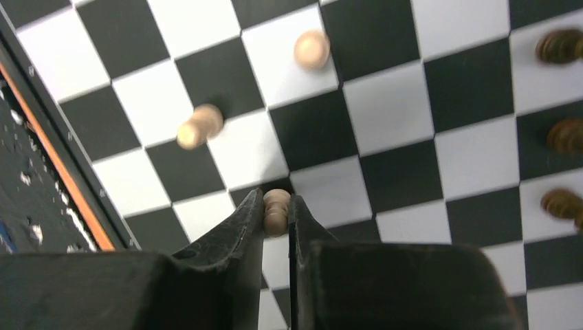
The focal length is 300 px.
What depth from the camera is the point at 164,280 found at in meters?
0.033

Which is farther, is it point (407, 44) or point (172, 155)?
point (172, 155)

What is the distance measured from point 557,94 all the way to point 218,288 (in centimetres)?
16.0

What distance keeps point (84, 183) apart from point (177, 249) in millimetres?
65

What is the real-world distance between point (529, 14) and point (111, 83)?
18.9 cm

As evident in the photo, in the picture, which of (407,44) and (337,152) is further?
(337,152)

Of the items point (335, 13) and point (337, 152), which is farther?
point (337, 152)

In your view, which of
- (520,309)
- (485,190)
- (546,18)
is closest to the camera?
(546,18)

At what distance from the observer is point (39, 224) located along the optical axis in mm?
211

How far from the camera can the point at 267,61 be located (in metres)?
0.135

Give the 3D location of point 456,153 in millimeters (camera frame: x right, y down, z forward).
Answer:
(81, -5, 141)

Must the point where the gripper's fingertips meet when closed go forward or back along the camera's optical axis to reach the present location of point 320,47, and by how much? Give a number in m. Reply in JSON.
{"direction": "back", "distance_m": 0.043}

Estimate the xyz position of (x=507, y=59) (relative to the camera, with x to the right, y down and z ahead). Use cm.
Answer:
(9.4, -4.4, 12.5)

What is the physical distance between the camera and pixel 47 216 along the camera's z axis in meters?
0.208

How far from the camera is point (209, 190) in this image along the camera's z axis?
162mm

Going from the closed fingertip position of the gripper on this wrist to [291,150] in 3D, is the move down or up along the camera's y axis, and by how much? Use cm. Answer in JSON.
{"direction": "up", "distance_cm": 2.5}

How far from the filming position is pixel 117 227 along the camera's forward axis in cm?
17.9

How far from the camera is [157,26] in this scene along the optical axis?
0.134 metres

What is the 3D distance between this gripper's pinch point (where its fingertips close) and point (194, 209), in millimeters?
52

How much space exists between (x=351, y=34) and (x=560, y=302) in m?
0.190

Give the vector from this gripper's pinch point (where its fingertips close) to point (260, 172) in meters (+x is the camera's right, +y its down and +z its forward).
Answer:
(-0.009, -0.013, 0.006)

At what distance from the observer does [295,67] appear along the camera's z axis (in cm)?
13.4

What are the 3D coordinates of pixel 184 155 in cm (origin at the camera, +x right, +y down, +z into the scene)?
(-5.5, -0.4, 15.6)

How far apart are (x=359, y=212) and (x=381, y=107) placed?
2.21 inches

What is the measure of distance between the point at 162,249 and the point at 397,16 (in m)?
0.178

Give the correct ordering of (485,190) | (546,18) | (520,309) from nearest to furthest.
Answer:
(546,18)
(485,190)
(520,309)

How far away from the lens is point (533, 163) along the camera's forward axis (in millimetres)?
140
